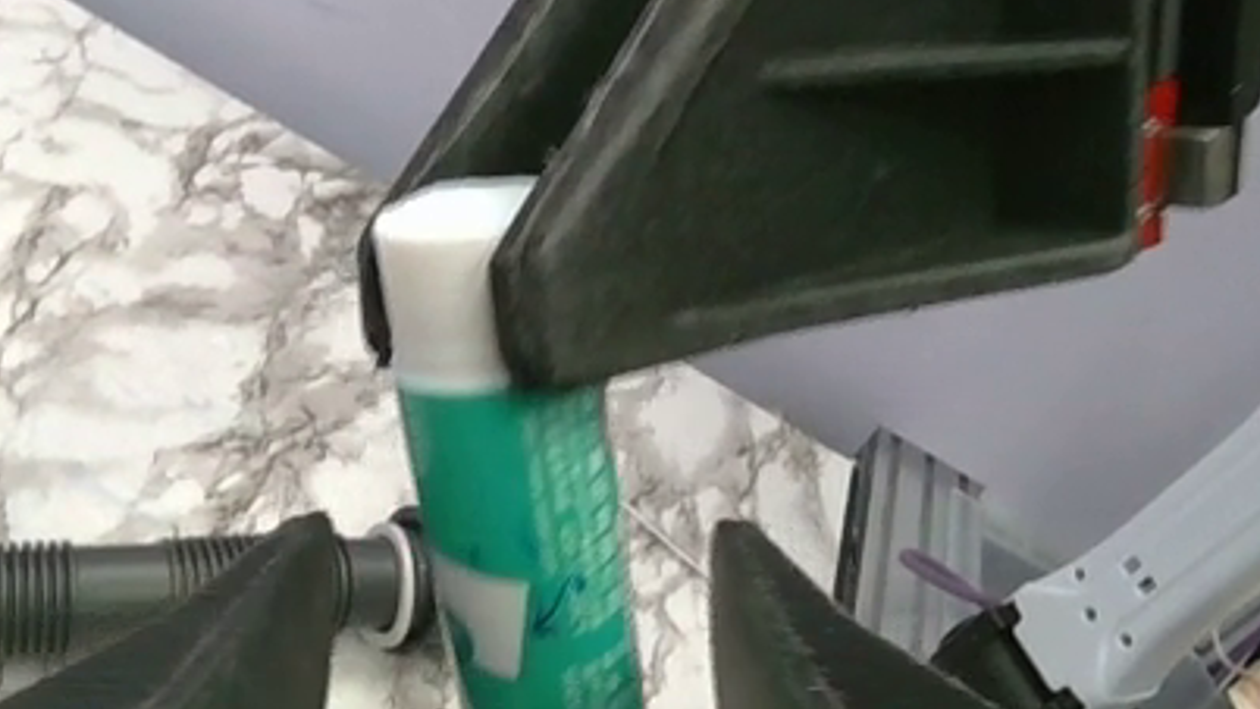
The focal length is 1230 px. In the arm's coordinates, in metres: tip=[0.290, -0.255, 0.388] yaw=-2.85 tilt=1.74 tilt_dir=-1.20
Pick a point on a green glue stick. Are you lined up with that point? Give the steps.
Green glue stick: pixel (515, 469)
Where the gripper would land if it went straight down: (522, 547)
Gap right in the image ~ -0.013 m
Gap up in the image ~ -0.023 m (measured in the arm's xy plane; from this camera angle, the point appears above the landing spot)
Image right, in the arm's axes = (cos(yaw), sin(yaw)) = (cos(-2.85), sin(-2.85)) = (-0.958, -0.287)
Image up, in the arm's axes = (-sin(yaw), cos(yaw)) = (0.287, -0.958)
Move = gap right * image right + gap up * image up = -0.013 * (-0.958, -0.287) + (-0.023) * (0.287, -0.958) = (0.006, 0.026) m
Target = tip + move = (0.290, -0.255) + (0.006, 0.026) = (0.296, -0.229) m
Length of the move = sqrt(0.006**2 + 0.026**2) = 0.027 m
Lined up (within 0.02 m)? 0.027 >= 0.02, so no
